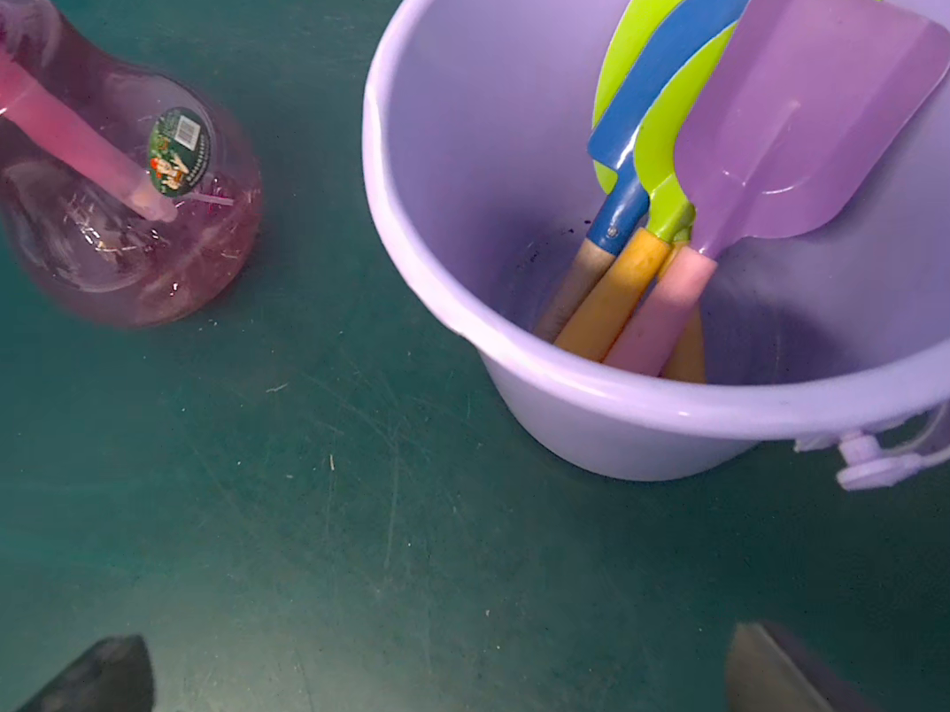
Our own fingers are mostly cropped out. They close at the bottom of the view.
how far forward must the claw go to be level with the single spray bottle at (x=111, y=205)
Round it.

Roughly 25 centimetres.

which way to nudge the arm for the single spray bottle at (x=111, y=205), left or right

Left.

